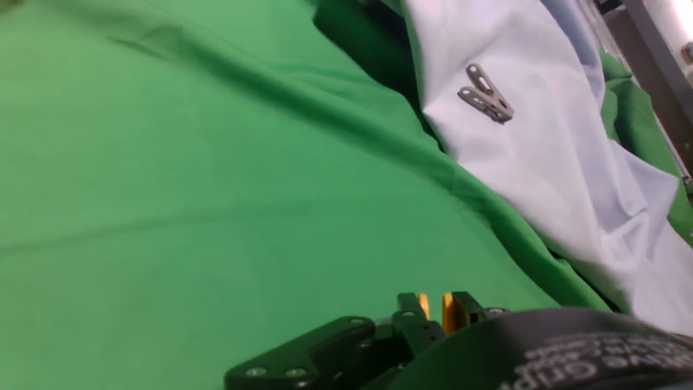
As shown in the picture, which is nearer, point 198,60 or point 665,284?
point 198,60

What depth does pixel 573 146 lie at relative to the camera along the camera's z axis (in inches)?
16.51

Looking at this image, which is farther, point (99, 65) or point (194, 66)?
point (194, 66)

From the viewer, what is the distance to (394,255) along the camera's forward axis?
30.9 cm

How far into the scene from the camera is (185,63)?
0.27 metres

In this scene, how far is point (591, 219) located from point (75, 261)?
14.00 inches

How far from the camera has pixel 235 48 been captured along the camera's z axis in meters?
0.27

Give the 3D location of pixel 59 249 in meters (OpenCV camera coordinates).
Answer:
(-0.118, 0.021, 0.198)

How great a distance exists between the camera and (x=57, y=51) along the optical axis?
229mm

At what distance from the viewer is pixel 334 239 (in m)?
0.28

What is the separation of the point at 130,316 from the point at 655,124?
0.66 meters

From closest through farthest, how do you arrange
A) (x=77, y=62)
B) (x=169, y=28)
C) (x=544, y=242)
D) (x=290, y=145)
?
(x=77, y=62) → (x=169, y=28) → (x=290, y=145) → (x=544, y=242)

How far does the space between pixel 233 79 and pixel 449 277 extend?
18.9 cm

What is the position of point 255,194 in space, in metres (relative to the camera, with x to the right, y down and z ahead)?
(-0.053, -0.002, 0.264)

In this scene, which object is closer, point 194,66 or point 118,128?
point 118,128

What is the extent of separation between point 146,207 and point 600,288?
13.59 inches

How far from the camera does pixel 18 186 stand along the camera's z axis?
198mm

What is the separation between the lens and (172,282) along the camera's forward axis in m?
0.22

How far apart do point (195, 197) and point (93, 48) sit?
0.287 ft

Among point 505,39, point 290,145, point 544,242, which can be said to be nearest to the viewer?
point 290,145

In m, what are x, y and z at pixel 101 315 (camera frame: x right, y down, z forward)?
(-0.101, 0.048, 0.198)

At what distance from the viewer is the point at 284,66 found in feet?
1.04

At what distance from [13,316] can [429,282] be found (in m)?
0.22
